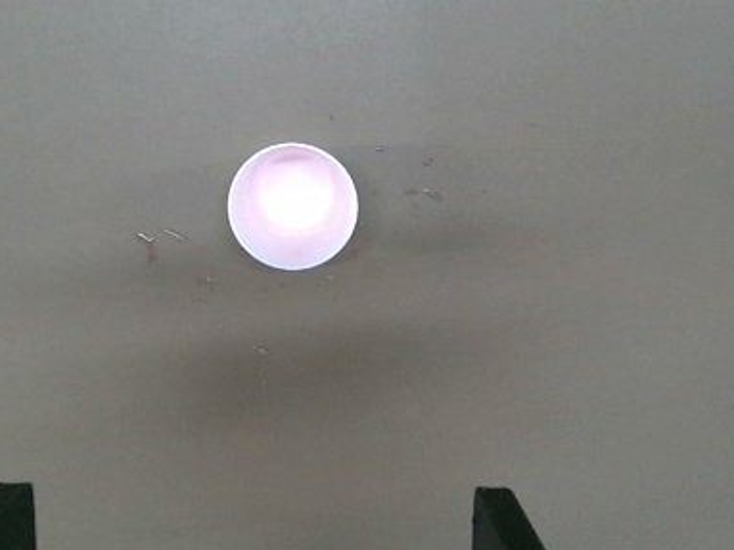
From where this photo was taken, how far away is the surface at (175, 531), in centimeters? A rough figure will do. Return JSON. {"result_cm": 57}
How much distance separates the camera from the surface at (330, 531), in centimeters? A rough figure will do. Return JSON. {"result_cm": 58}
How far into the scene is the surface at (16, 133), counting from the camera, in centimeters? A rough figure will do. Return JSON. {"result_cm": 48}
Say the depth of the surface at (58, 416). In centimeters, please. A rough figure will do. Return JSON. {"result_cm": 54}
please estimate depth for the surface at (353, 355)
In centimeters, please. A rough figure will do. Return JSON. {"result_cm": 55}
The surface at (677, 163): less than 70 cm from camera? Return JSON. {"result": true}
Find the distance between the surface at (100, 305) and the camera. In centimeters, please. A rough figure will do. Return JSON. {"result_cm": 52}
